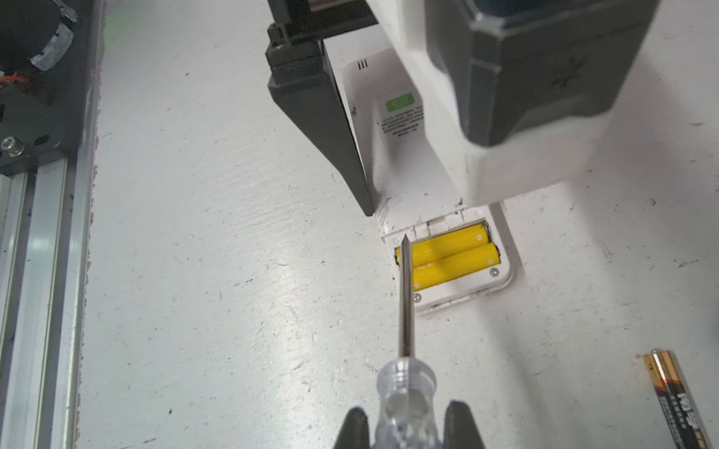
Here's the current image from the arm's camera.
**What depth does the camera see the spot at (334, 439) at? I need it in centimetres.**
Maybe 17.9 cm.

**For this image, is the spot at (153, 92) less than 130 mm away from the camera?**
Nope

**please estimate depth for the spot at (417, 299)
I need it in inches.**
That's 7.1 in.

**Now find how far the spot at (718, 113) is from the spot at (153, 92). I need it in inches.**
It comes to 13.3 in.

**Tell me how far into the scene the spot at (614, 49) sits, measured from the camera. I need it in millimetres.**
It's 56 mm away.

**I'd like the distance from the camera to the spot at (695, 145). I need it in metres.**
Estimated at 0.179 m.

